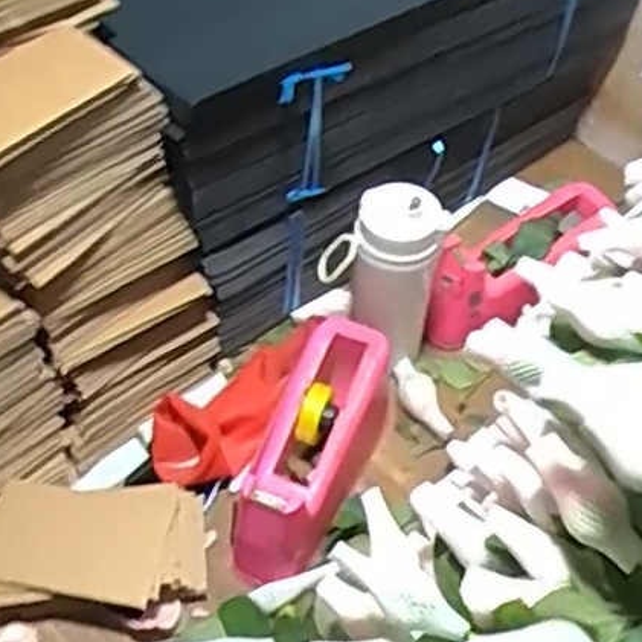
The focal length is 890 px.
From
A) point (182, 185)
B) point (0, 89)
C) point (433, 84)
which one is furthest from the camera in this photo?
point (433, 84)

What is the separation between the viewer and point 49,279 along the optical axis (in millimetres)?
647

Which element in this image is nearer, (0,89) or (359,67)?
(0,89)

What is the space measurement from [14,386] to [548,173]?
0.665 m

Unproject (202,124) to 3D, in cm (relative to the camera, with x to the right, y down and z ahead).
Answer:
(-8.7, -14.4, 65.1)

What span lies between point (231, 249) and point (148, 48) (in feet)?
0.582

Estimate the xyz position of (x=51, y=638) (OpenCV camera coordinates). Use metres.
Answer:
(-0.203, 0.239, 0.693)

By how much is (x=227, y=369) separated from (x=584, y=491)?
429 millimetres

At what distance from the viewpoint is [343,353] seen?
746 millimetres

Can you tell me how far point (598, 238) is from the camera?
574mm

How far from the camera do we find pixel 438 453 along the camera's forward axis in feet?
2.610

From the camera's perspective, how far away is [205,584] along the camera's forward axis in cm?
71.0

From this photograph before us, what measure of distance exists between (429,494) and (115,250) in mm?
297

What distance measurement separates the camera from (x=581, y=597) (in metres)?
0.498

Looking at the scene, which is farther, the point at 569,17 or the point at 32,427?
the point at 569,17

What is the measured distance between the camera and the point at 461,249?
0.830 m

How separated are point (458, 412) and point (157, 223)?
326 millimetres

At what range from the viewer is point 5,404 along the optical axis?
688 millimetres

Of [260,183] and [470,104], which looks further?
[470,104]

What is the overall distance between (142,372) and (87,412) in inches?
2.18

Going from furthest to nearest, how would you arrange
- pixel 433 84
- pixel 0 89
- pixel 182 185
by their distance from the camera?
pixel 433 84
pixel 182 185
pixel 0 89

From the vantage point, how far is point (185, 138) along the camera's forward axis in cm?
65.2

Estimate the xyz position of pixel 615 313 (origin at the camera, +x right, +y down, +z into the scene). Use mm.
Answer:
(174, -5, 522)
